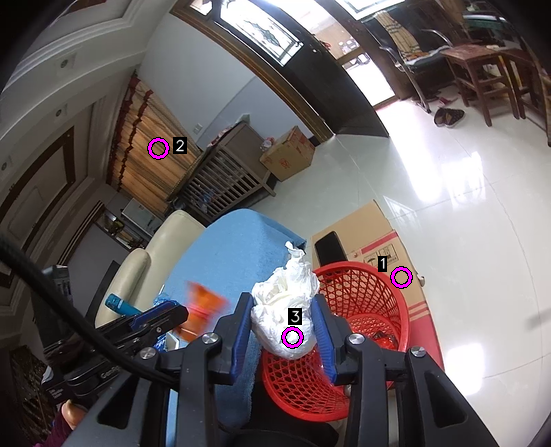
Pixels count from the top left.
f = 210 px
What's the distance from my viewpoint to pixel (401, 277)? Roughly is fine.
1 foot
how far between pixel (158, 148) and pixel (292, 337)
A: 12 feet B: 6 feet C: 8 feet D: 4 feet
A
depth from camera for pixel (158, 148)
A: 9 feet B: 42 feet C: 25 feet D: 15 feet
A
